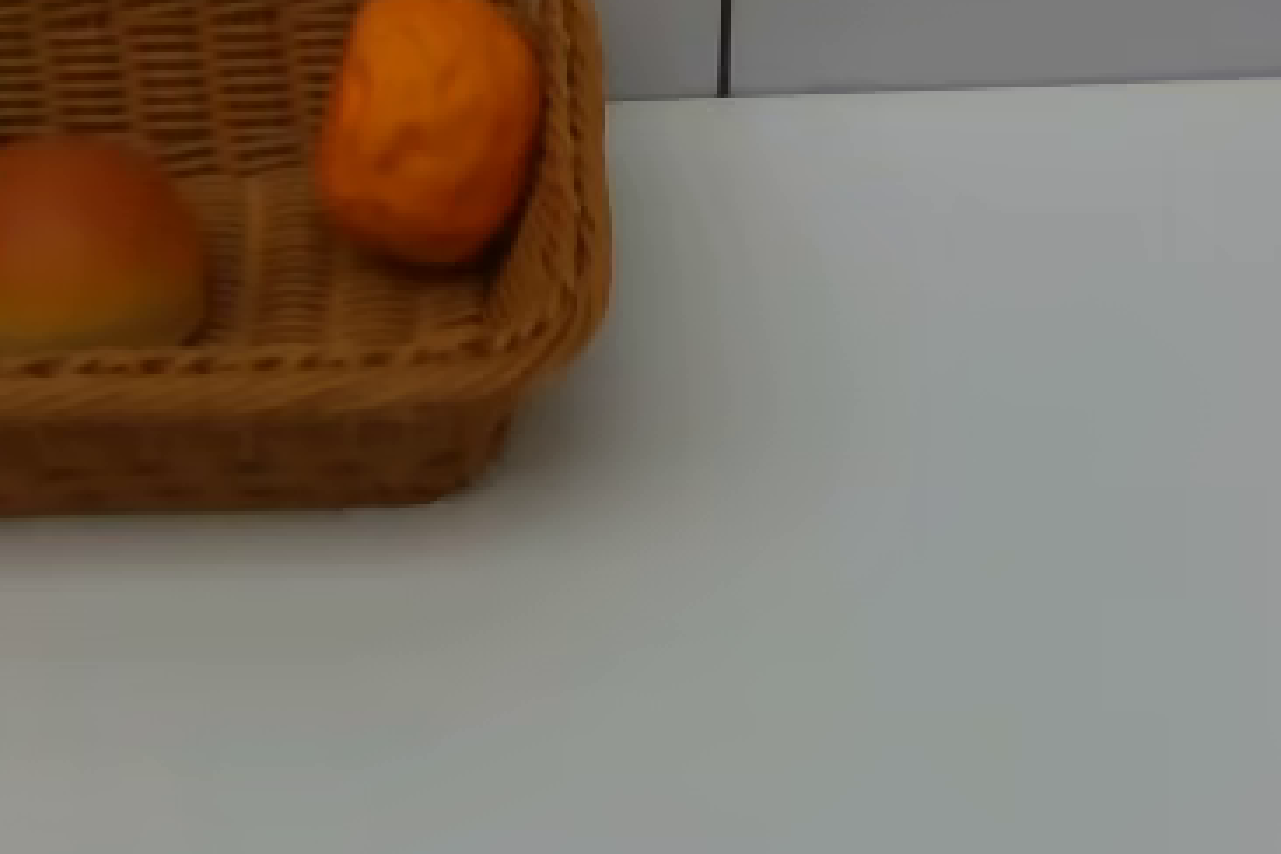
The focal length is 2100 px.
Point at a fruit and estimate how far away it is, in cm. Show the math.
Position in the image: (439, 92)
Edges: (332, 94), (535, 149)
Apparent size = sqrt((535 - 332)^2 + (149 - 94)^2) = 210 px
Actual size ≈ 5.5 cm
Distance = focal length * actual size / apparent size = 2100 * 5.5 / 210 = 55.0 cm
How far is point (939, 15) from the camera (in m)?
0.648
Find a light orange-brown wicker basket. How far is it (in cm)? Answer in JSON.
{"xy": [344, 376], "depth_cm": 48.2}
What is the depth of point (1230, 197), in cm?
62.4
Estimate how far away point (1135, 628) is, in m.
0.507
